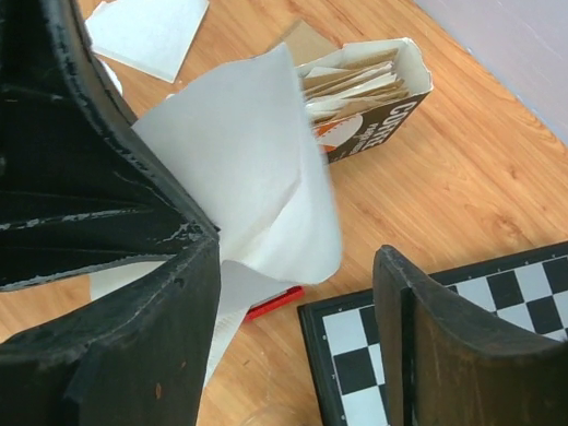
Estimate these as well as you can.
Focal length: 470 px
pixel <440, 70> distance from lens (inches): 22.7
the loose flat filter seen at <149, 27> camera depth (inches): 20.7
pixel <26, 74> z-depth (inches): 4.2
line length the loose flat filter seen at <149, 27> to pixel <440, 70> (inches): 14.0
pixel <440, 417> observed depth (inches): 2.6
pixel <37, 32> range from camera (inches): 4.0
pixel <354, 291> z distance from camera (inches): 19.3
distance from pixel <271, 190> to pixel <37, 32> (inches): 3.2
